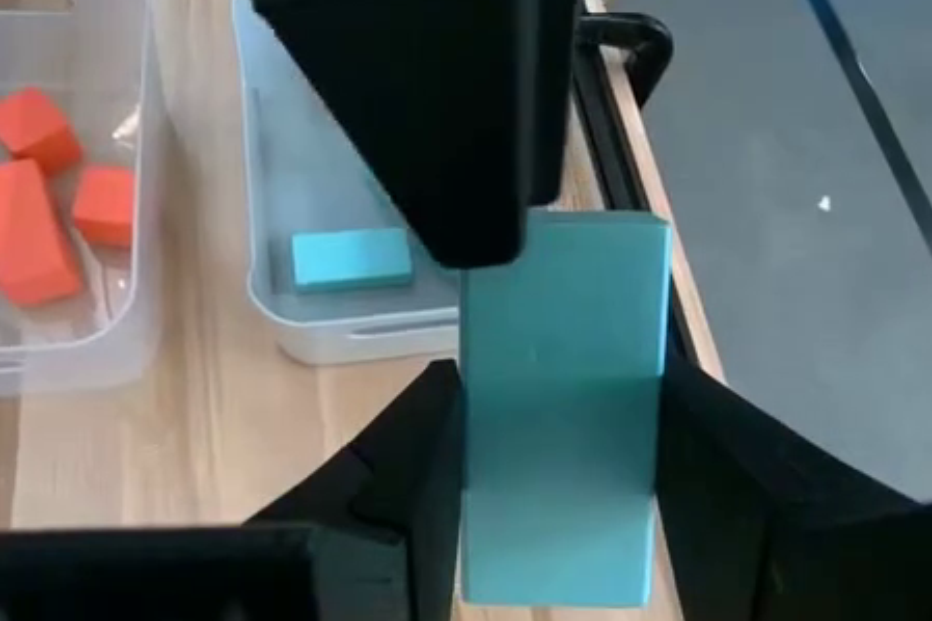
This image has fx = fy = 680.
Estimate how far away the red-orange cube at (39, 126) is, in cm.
32.5
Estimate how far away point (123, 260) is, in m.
0.35
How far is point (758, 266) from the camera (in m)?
1.53
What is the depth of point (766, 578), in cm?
6.1
